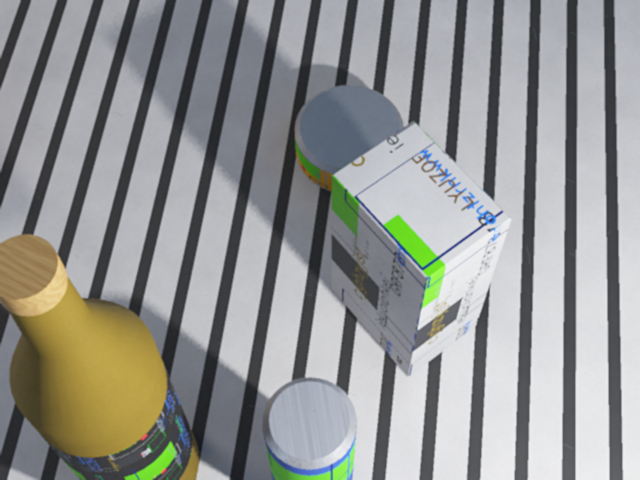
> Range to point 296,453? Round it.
54 centimetres.
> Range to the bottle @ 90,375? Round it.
47 centimetres.
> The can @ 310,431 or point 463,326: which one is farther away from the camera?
Point 463,326.
